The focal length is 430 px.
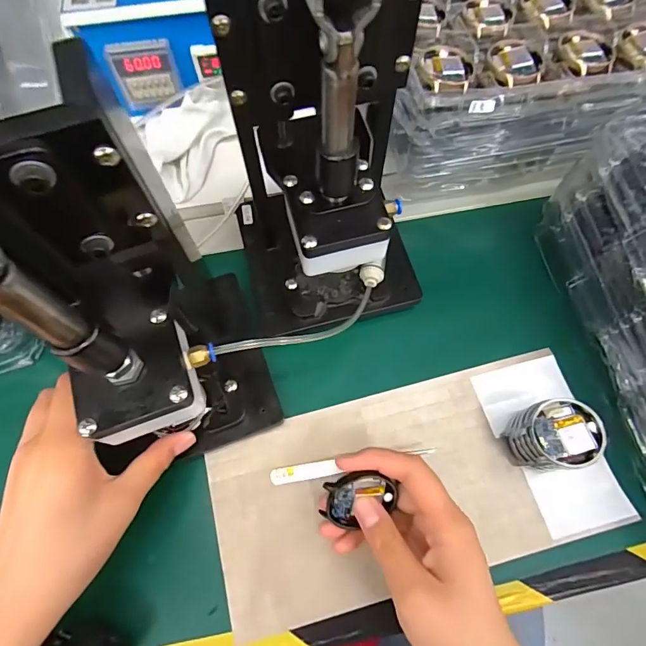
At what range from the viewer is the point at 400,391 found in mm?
329

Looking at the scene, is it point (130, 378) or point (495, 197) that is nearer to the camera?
point (130, 378)

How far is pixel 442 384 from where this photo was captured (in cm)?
33.1

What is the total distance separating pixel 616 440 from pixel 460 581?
0.184 m

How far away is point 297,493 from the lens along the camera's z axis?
30.7cm

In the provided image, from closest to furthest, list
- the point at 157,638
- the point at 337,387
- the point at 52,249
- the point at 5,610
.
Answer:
the point at 52,249
the point at 5,610
the point at 157,638
the point at 337,387

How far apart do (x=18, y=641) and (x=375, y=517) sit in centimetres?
18.6

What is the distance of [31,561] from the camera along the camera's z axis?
213 millimetres

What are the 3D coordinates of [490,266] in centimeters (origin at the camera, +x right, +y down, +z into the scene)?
(16.2, -5.4, 41.5)

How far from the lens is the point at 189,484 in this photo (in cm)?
30.8

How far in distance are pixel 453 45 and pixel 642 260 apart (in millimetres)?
217

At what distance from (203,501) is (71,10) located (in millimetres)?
380

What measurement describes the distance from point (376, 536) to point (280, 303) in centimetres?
17.7

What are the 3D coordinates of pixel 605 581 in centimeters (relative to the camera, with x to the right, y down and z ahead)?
(18.6, 17.0, 28.3)

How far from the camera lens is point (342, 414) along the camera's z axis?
326mm

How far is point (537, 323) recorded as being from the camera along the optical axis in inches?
15.12

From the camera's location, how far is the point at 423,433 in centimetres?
31.6

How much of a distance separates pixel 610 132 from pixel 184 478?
1.241 ft

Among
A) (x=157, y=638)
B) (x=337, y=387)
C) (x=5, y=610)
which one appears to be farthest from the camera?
(x=337, y=387)

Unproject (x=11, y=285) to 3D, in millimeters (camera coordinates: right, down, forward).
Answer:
(-95, -11, 131)

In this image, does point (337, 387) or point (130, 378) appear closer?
point (130, 378)

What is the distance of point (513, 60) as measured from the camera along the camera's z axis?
34.0 centimetres

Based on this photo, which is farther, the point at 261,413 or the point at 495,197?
the point at 495,197
